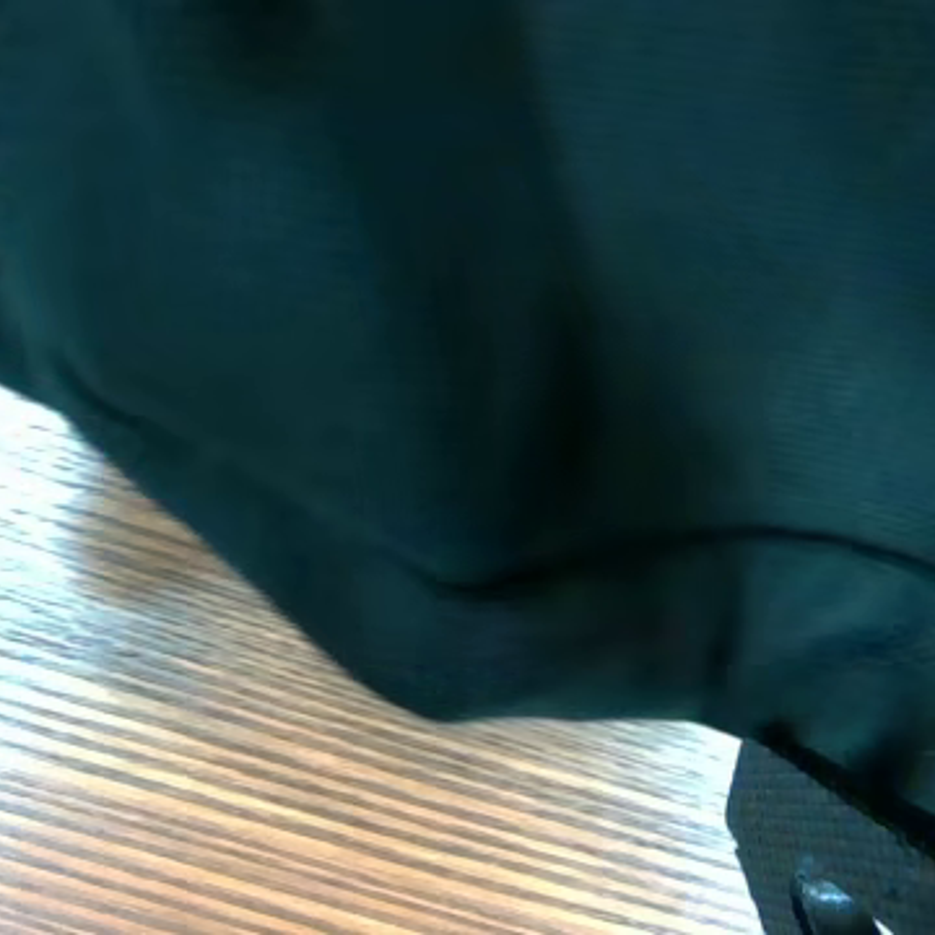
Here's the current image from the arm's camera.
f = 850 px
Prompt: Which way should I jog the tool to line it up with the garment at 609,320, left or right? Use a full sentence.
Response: Measured against the claw, the garment at 609,320 lies right.

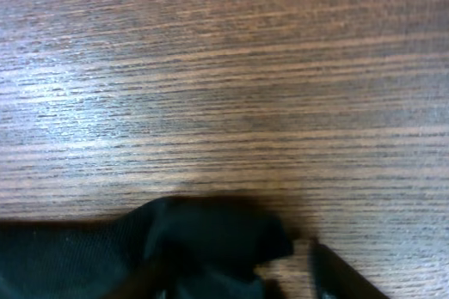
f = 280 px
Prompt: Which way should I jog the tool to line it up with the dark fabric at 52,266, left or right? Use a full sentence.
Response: Measured against the claw, the dark fabric at 52,266 lies left.

